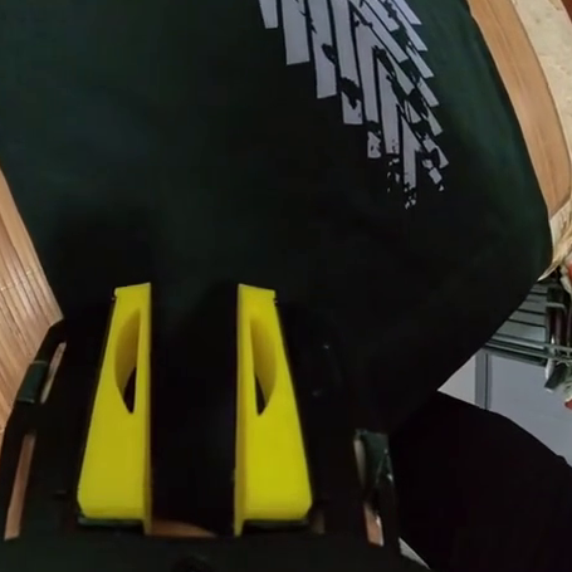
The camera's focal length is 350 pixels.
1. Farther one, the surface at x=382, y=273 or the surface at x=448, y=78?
surface at x=448, y=78
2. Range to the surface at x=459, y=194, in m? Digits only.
0.331
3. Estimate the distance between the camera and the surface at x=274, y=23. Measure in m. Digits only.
0.218
